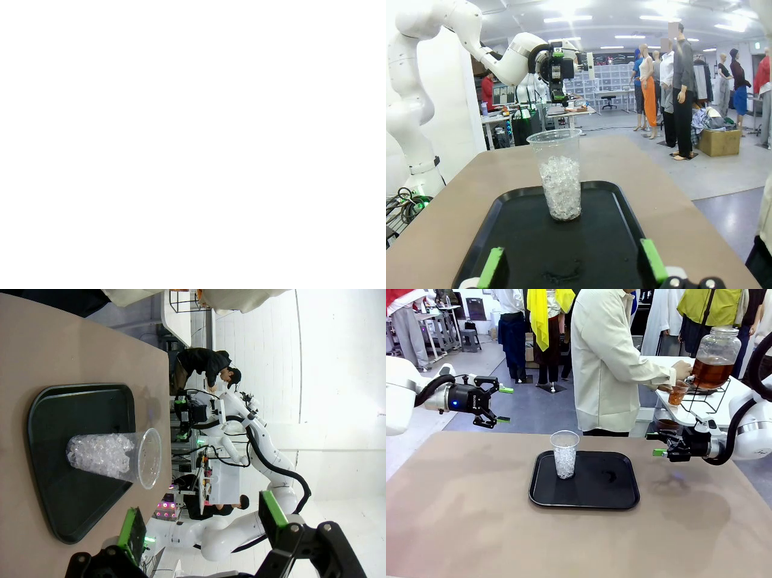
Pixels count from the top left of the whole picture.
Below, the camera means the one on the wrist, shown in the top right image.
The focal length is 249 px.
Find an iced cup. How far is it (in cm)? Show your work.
Location: (557, 175)
Endpoints: (554, 129), (554, 219)
Apparent span = 219 - 129 = 90 px
Real span: about 14.8 cm
Distance from the camera = focal length * real span / apparent span = 249 * 14.8 / 90 = 40.9 cm
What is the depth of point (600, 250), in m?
0.32
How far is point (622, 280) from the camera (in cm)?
26.3
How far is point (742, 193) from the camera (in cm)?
188.8
